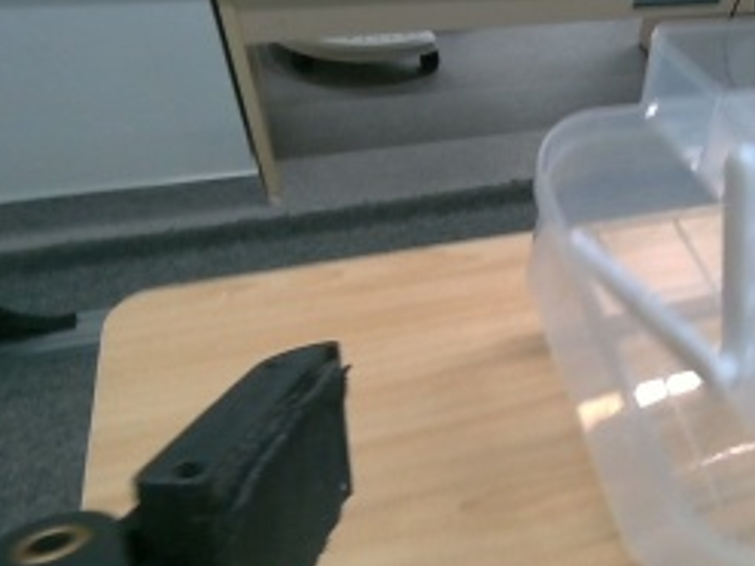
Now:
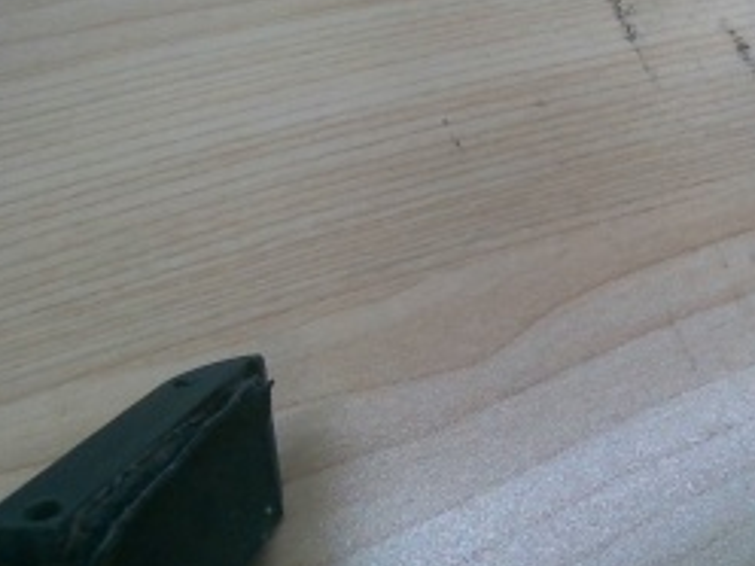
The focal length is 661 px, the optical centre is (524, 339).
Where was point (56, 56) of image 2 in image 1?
out of view
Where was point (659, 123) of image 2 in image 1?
out of view
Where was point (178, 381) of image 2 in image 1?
on the gripper
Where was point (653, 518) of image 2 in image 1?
out of view
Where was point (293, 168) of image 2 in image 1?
out of view
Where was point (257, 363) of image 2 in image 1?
on the gripper
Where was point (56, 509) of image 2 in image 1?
on the gripper
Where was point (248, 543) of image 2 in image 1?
on the gripper
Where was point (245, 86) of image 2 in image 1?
out of view
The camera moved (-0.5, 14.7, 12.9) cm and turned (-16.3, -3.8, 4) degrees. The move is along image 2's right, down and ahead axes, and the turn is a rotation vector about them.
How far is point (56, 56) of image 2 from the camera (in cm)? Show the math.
Same point in image 1: out of view, so can't triangulate
Depth ≈ 13.7 cm
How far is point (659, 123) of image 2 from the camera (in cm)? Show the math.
Same point in image 1: out of view, so can't triangulate
Depth ≈ 12.7 cm
